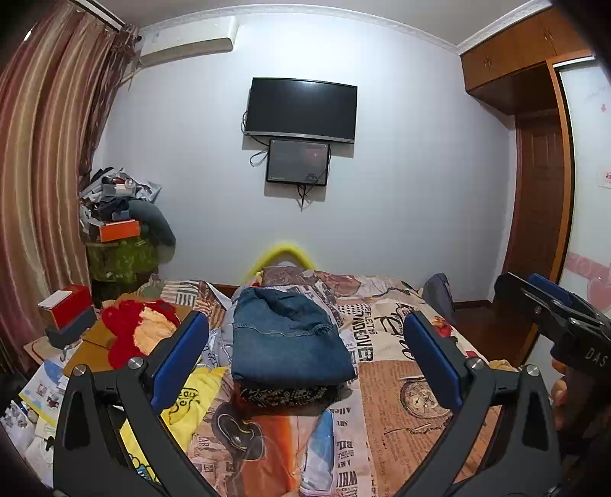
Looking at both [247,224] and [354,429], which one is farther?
[247,224]

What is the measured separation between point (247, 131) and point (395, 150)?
1031 mm

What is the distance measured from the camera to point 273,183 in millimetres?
1511

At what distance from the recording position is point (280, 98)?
130.3cm

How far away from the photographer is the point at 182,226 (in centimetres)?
153.1

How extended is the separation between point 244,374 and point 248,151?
1416mm

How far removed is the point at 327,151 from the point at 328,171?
5.23 inches

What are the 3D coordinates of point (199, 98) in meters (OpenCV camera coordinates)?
(-0.760, -1.064, 1.305)

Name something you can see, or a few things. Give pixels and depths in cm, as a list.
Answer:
- yellow garment [191,398]: 34.9 cm
- bed [401,382]: 44.1 cm
- folded denim garment [288,340]: 44.8 cm
- dark patterned cloth [286,396]: 39.2 cm

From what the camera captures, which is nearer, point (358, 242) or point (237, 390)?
point (237, 390)

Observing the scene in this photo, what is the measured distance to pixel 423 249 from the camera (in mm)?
1697

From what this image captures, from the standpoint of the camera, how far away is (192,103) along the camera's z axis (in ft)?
4.297

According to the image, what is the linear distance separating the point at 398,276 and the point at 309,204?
0.884m

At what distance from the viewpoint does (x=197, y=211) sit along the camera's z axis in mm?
1516

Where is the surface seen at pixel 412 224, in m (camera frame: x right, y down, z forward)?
(0.799, -0.170, 1.640)

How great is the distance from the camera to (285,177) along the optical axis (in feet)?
4.696

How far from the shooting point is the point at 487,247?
1750mm

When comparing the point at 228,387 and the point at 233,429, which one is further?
the point at 228,387
